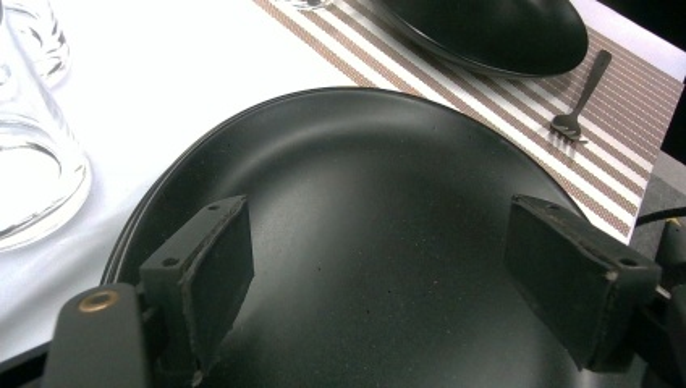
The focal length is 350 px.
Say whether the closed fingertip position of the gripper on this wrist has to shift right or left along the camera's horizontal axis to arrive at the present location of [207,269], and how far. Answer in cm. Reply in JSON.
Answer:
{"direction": "left", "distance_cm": 3.7}

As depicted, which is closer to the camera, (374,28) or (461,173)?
(461,173)

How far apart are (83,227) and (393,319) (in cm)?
14.3

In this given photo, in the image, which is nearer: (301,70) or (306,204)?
(306,204)

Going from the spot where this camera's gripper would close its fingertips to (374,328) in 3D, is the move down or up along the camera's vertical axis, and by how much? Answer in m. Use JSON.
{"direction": "down", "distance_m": 0.049}

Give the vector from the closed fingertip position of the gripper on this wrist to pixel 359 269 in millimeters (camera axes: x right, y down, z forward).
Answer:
(-2, 26, 44)

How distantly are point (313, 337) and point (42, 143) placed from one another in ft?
0.500

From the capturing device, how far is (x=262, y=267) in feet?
0.487

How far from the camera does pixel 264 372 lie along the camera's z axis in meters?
0.126

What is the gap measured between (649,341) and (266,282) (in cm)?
12.1

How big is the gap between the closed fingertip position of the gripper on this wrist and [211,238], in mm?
55

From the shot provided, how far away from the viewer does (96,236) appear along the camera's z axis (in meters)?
0.155

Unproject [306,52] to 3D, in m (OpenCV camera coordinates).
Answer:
(-0.026, -0.100, 0.249)

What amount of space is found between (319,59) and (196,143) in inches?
5.17

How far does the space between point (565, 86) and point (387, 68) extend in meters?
0.167

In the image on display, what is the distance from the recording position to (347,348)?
5.45 inches

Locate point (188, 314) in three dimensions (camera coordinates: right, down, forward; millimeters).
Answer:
(-28, 22, 63)

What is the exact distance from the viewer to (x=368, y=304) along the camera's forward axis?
0.150 metres

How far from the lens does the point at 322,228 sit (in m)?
0.163

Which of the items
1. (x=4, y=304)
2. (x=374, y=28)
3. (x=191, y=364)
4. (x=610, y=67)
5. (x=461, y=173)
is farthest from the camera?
(x=610, y=67)

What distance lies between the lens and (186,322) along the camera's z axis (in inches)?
2.48

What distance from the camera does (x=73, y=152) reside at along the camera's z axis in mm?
165

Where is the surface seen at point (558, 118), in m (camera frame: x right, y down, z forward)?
(0.170, -0.059, 0.275)

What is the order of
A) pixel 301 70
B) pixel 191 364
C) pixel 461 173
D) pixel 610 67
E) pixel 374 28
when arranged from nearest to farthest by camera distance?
1. pixel 191 364
2. pixel 461 173
3. pixel 301 70
4. pixel 374 28
5. pixel 610 67

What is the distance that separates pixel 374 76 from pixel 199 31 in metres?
0.123

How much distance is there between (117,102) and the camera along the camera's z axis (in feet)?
0.630
